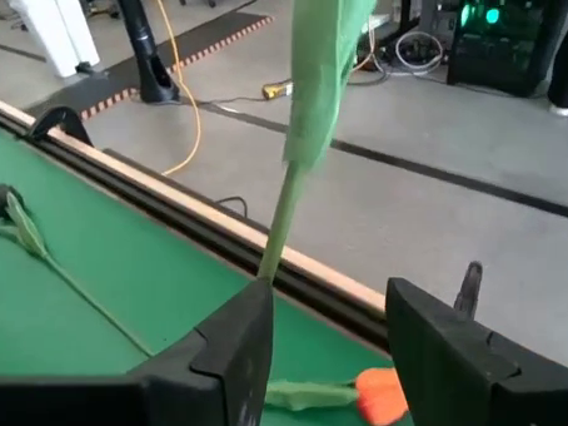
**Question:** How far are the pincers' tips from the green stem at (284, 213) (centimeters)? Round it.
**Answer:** Around 3 cm, I'd say.

